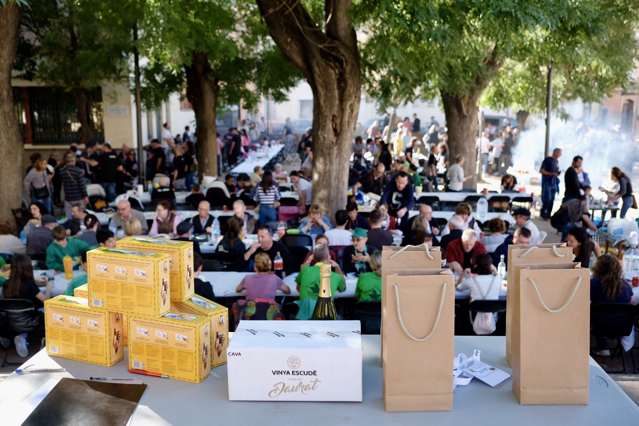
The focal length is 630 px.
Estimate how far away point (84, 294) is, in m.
3.219
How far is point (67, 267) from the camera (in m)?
6.945
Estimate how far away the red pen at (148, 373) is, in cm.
292.4
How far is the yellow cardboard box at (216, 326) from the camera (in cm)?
304.7
